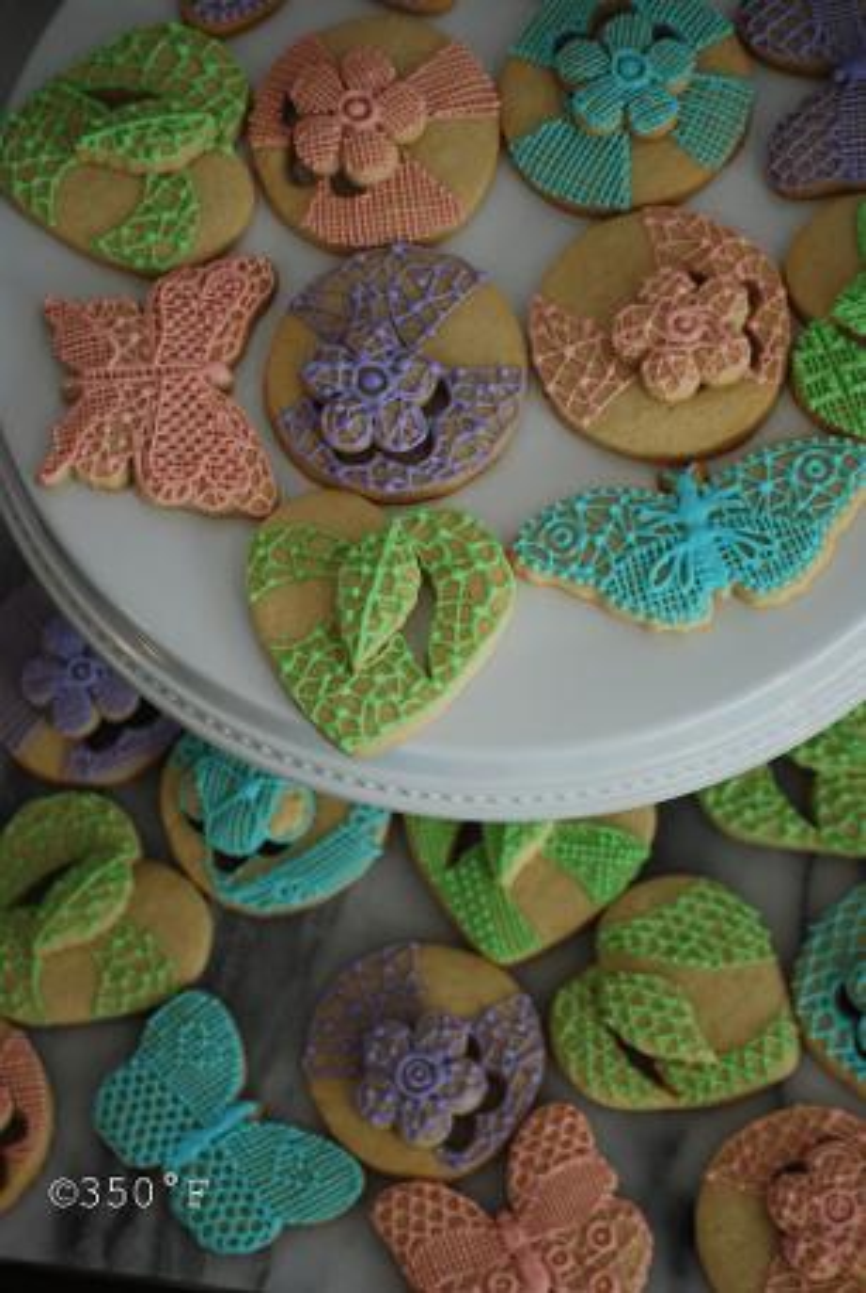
| the leaf-shaped cookie near (376, 591) width (real) | 2.3 cm |
| the green lace cookie near (368, 611) span across | 7.2 cm |
| the flower-shaped cookie near (686, 334) - width | 3.9 cm |
